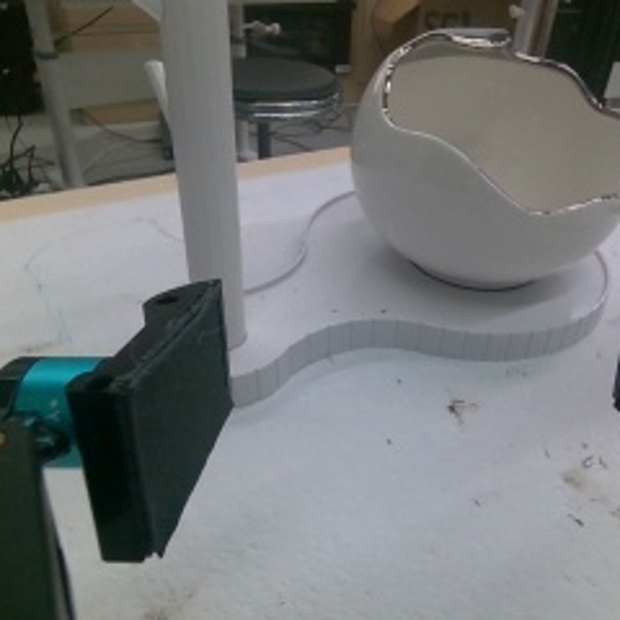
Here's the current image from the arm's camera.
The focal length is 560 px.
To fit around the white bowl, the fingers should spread 12.4 centimeters.
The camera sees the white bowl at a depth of 32.8 centimeters.
